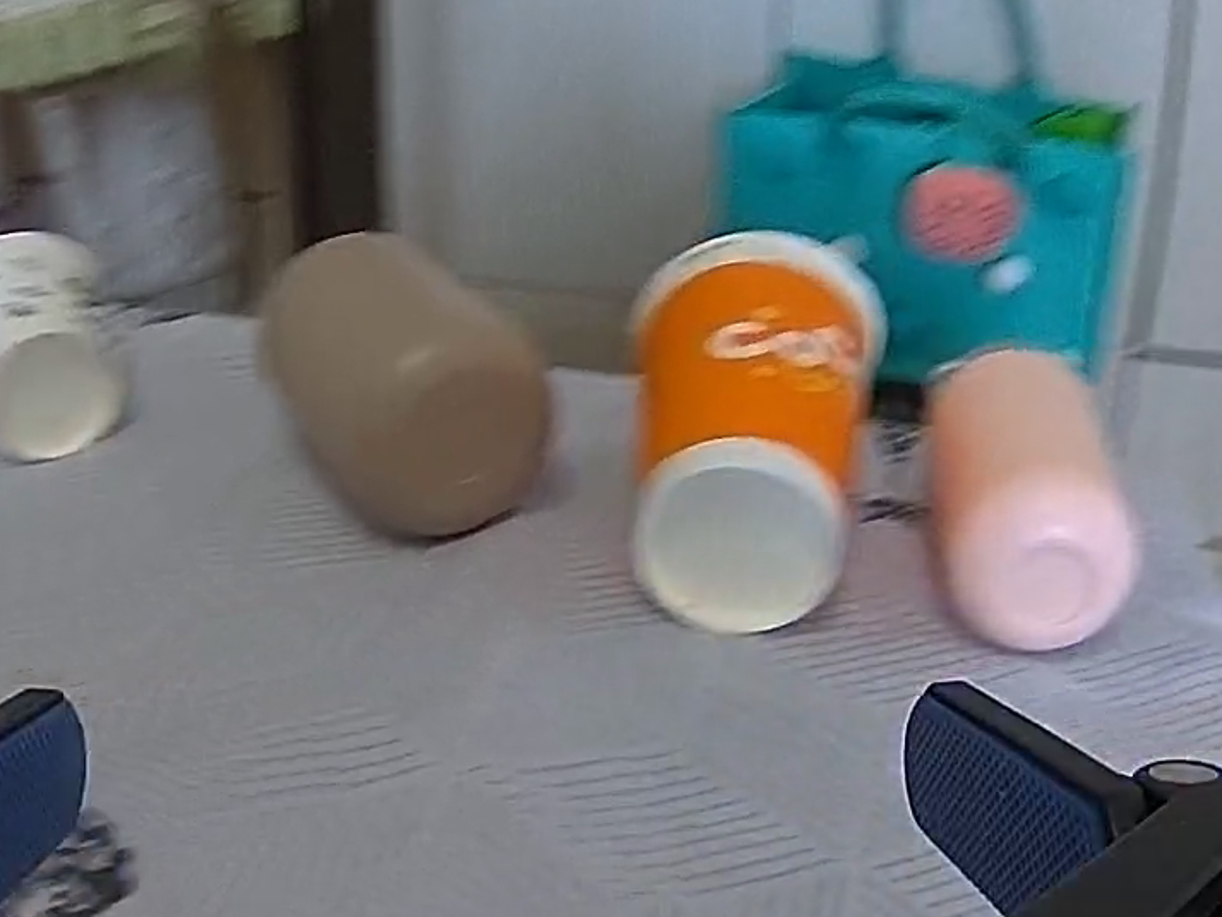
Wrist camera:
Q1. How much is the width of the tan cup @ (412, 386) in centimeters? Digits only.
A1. 7.6

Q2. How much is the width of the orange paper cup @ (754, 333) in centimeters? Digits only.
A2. 6.7

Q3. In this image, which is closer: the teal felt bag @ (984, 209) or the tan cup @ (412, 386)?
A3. tan cup

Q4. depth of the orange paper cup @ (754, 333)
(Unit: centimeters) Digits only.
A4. 39.5

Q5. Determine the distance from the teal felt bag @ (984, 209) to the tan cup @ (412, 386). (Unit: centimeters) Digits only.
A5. 59.1

